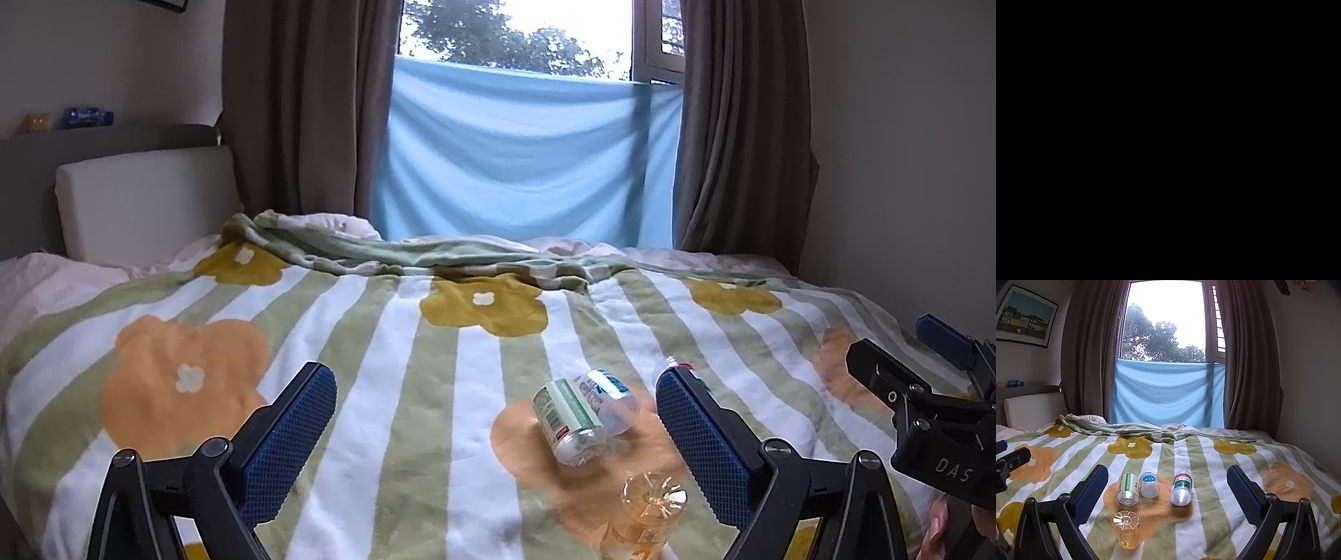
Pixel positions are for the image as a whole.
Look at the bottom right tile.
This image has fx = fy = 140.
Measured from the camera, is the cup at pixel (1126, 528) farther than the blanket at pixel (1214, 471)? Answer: no
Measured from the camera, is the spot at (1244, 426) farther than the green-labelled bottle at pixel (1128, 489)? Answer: yes
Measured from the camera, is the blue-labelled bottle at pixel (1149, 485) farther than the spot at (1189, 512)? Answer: yes
